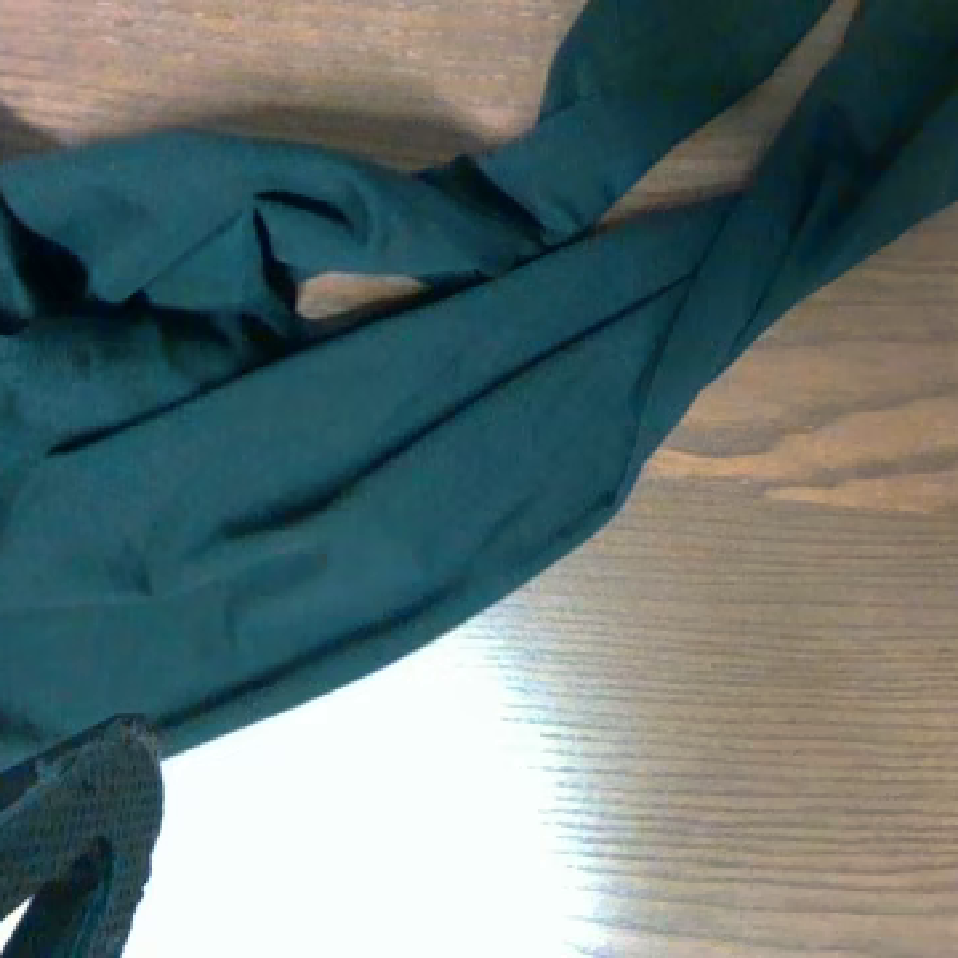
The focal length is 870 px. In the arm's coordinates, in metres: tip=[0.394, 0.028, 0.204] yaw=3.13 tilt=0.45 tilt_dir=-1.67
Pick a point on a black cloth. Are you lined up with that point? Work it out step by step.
Black cloth: at (118, 493)
Going straight down, the gripper lands at: (551, 584)
Gap right in the picture ≈ -0.152 m
Gap up in the picture ≈ 0.032 m
Picture right, in the arm's axes = (cos(yaw), sin(yaw)) = (cos(3.13), sin(3.13)) = (-1.000, 0.012)
Picture up, in the arm's axes = (-sin(yaw), cos(yaw)) = (-0.012, -1.000)
Move = gap right * picture right + gap up * picture up = -0.152 * (-1.000, 0.012) + 0.032 * (-0.012, -1.000) = (0.152, -0.034) m
Goal = tip + move = (0.394, 0.028) + (0.152, -0.034) = (0.546, -0.006) m
Distance to move = sqrt(0.152^2 + (-0.034)^2) = 0.156 m
Lined up (within 0.02 m)? 0.156 >= 0.02, so no
